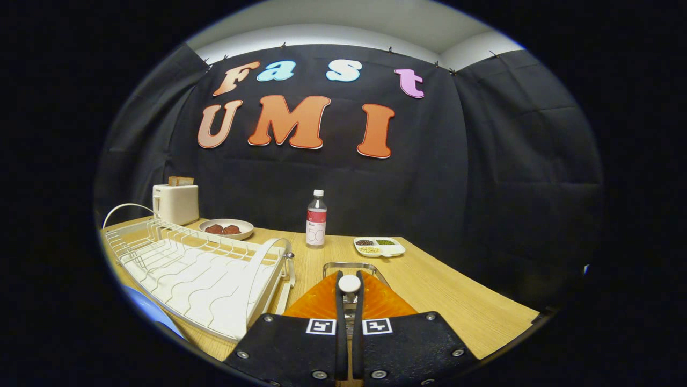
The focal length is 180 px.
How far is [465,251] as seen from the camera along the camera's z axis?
69.6 centimetres

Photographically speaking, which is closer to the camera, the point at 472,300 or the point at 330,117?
the point at 472,300

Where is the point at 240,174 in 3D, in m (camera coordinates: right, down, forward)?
(-0.480, -0.134, 0.676)

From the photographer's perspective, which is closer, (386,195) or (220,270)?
(220,270)

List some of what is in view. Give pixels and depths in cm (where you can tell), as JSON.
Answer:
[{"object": "shallow white bowl", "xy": [225, 228], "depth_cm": 48.5}, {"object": "cream-coloured toaster", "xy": [176, 203]}, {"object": "small white divided tray", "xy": [379, 246], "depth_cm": 51.4}, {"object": "light wooden table", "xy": [456, 301], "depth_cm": 21.5}, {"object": "white wire dish rack", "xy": [198, 271]}, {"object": "upright clear plastic bottle", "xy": [316, 217]}]

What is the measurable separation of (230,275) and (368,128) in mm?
784

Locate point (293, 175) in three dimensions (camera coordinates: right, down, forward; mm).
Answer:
(-227, -120, 707)

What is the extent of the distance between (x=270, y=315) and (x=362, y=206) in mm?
694

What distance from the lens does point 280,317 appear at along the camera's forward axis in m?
0.065

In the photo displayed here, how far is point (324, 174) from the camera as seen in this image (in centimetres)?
72.2

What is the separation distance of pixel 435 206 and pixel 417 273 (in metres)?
0.500

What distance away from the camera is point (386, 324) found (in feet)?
0.204

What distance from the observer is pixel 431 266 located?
0.401 metres

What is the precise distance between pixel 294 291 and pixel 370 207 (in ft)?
1.829

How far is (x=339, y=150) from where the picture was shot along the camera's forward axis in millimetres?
723

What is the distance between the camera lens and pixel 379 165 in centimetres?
74.8

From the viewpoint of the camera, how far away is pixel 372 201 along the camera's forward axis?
0.754 metres

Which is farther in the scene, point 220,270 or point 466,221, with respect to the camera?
point 466,221
